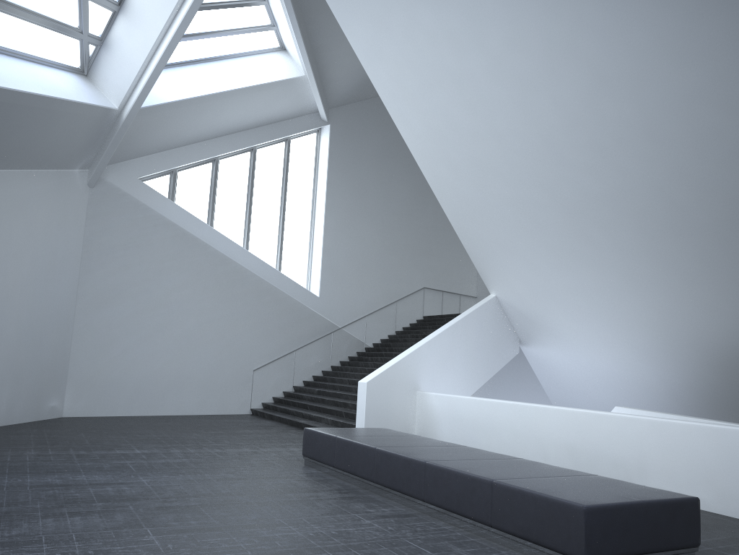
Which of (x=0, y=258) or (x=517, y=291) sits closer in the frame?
(x=0, y=258)

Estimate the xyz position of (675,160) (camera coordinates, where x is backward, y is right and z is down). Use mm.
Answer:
(-8994, 4295, -1648)

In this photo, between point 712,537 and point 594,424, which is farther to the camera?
point 594,424

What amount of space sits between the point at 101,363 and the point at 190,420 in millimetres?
2605

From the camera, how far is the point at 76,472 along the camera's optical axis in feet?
27.5

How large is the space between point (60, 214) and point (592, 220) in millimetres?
11475

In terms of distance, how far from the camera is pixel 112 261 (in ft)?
52.9

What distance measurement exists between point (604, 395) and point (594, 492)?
12.3 m

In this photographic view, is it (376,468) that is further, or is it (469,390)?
(469,390)

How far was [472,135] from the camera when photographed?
12418 mm

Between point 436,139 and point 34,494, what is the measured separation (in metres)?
9.86

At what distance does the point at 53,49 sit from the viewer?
501 inches

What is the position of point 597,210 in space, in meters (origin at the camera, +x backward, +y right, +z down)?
(-11.25, 4.00, -1.17)

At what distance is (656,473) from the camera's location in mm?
8837

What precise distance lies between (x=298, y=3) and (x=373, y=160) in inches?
328

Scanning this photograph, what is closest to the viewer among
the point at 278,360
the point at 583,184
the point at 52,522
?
the point at 52,522

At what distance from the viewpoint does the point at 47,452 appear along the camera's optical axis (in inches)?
388

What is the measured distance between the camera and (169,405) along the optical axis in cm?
1697

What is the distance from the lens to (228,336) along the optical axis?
18359 millimetres

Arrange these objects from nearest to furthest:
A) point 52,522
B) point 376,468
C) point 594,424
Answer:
1. point 52,522
2. point 376,468
3. point 594,424

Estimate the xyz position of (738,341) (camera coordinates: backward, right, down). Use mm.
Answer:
(-11064, 6382, 1104)

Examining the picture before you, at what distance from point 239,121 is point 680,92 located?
1313 cm

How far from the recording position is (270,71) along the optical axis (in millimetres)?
17924
